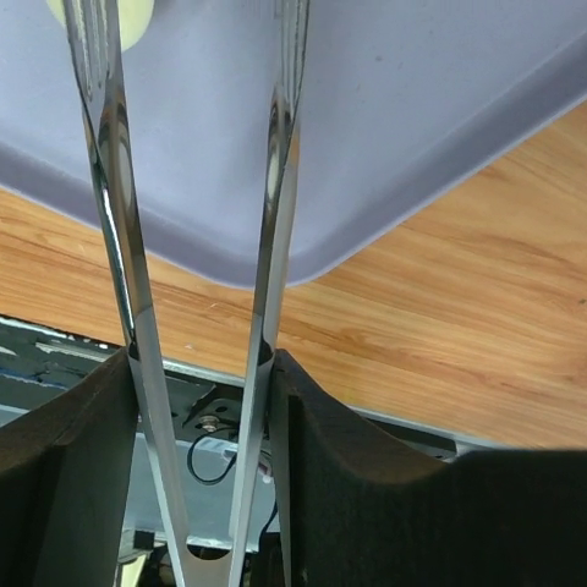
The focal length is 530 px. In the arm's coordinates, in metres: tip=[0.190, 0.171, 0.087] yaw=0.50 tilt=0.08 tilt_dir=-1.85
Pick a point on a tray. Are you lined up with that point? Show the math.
Tray: pixel (440, 78)
Going straight down, the gripper lands at: (219, 194)
Error right in the image ≈ 0.063 m
Error up in the image ≈ 0.049 m
Image right, in the arm's axes = (cos(yaw), sin(yaw)) = (cos(0.50), sin(0.50)) = (0.878, 0.479)
Image up, in the arm's axes = (-sin(yaw), cos(yaw)) = (-0.479, 0.878)
Move = error right × image right + error up × image up = 0.063 × (0.878, 0.479) + 0.049 × (-0.479, 0.878) = (0.032, 0.073) m
Target = tip + move = (0.190, 0.171) + (0.032, 0.073) = (0.222, 0.244) m
Length of the move = √(0.032² + 0.073²) = 0.080 m
Lined up (within 0.02 m)? 0.080 ≥ 0.02, so no
